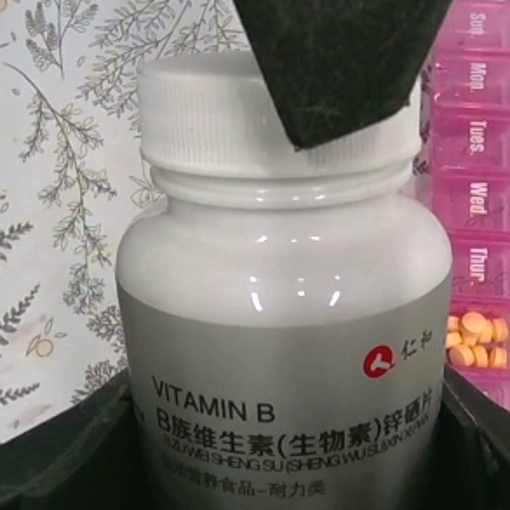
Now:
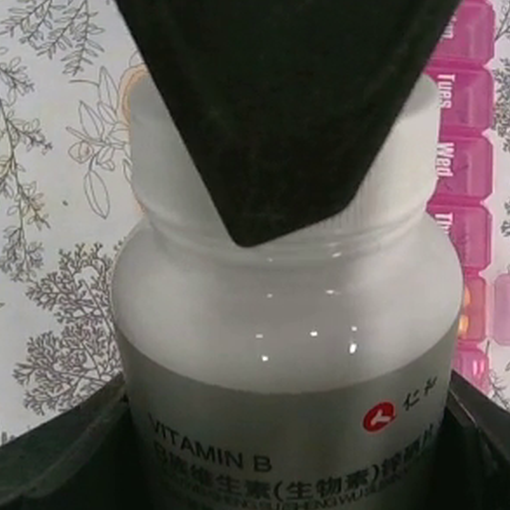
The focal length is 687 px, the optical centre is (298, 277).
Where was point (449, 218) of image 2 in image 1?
[484, 252]
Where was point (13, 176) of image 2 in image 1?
[80, 219]
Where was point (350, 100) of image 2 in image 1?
moved
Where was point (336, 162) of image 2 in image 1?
moved
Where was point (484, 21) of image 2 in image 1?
out of view
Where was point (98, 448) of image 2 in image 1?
on the gripper
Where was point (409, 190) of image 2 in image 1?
moved
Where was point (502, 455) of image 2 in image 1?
on the gripper
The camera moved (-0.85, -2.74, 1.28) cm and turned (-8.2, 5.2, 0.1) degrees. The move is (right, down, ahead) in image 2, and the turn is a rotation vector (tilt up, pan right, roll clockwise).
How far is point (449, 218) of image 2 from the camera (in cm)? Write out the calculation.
Same point in image 1: (484, 252)
Lens distortion: small
Corrected for the turn = (484, 252) rotated by (8.2, -5.2, -0.1) degrees = (421, 154)
Parallax in y = 154 - 218 = -64 px
Pixels from centre = 154 - 277 = -123 px
Depth = (focal length * move down - pixels from centre * move ahead) / parallax = (687 * (-2.74) - (-123) * 1.28) / (-64) = (-1882.38 - (-157.44)) / (-64) = -1724.94 / (-64) = 27.0 cm
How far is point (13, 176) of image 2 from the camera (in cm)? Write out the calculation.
Same point in image 1: (80, 219)
Lens distortion: small
Corrected for the turn = (80, 219) rotated by (8.2, -5.2, -0.1) degrees = (3, 115)
Parallax in y = 115 - 176 = -61 px
Pixels from centre = 115 - 277 = -162 px
Depth = (focal length * move down - pixels from centre * move ahead) / parallax = (687 * (-2.74) - (-162) * 1.28) / (-61) = (-1882.38 - (-207.36)) / (-61) = -1675.02 / (-61) = 27.5 cm
